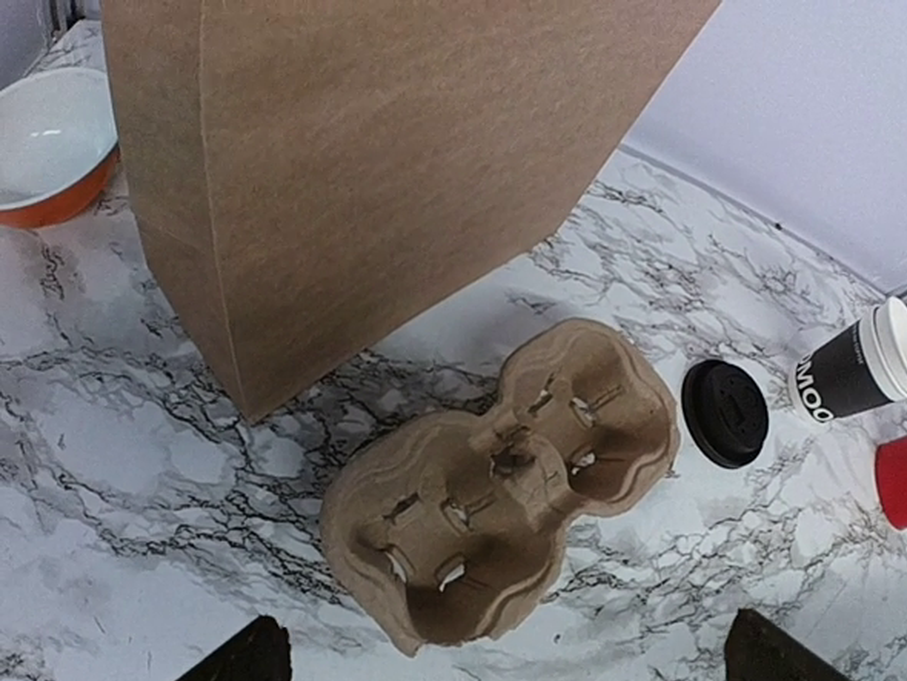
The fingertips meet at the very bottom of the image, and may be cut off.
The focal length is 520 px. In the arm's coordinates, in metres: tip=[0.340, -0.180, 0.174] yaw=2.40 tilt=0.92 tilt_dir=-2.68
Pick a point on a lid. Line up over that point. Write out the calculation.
Lid: at (726, 411)
Spot straight below the gripper: (382, 618)
Error right in the image ≈ 0.251 m
Error up in the image ≈ 0.133 m
Image right, in the arm's axes = (cos(yaw), sin(yaw)) = (cos(2.40), sin(2.40)) = (-0.737, 0.675)
Image up, in the arm's axes = (-sin(yaw), cos(yaw)) = (-0.675, -0.737)
Move = error right × image right + error up × image up = 0.251 × (-0.737, 0.675) + 0.133 × (-0.675, -0.737) = (-0.275, 0.071) m
Target = tip + move = (0.340, -0.180) + (-0.275, 0.071) = (0.065, -0.109) m
Length of the move = √((-0.275)² + 0.071²) = 0.284 m
Lined up before the move (within 0.02 m)? 0.284 ≥ 0.02, so no
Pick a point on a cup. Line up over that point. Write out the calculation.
Cup: at (877, 365)
Spot straight below the gripper: (382, 618)
Error right in the image ≈ 0.364 m
Error up in the image ≈ 0.156 m
Image right, in the arm's axes = (cos(yaw), sin(yaw)) = (cos(2.40), sin(2.40)) = (-0.737, 0.675)
Image up, in the arm's axes = (-sin(yaw), cos(yaw)) = (-0.675, -0.737)
Move = error right × image right + error up × image up = 0.364 × (-0.737, 0.675) + 0.156 × (-0.675, -0.737) = (-0.374, 0.131) m
Target = tip + move = (0.340, -0.180) + (-0.374, 0.131) = (-0.034, -0.049) m
Length of the move = √((-0.374)² + 0.131²) = 0.396 m
Lined up before the move (within 0.02 m)? 0.396 ≥ 0.02, so no
